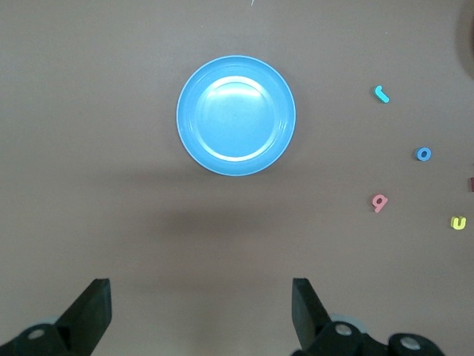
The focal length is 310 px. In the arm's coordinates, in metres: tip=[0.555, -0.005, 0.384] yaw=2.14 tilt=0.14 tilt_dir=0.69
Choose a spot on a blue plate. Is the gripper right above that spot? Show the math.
Blue plate: at (236, 107)
Where the gripper would land: (212, 155)
Offset right in the image ≈ 0.043 m
Offset up in the image ≈ 0.083 m
Image right, in the arm's axes = (cos(yaw), sin(yaw)) = (cos(2.14), sin(2.14)) = (-0.539, 0.842)
Image up, in the arm's axes = (-sin(yaw), cos(yaw)) = (-0.842, -0.539)
Move = offset right × image right + offset up × image up = 0.043 × (-0.539, 0.842) + 0.083 × (-0.842, -0.539) = (-0.093, -0.009) m
Goal = tip + move = (0.555, -0.005) + (-0.093, -0.009) = (0.462, -0.014) m
Distance to move = √((-0.093)² + (-0.009)²) = 0.093 m
Lined up (within 0.02 m)? 0.093 ≥ 0.02, so no
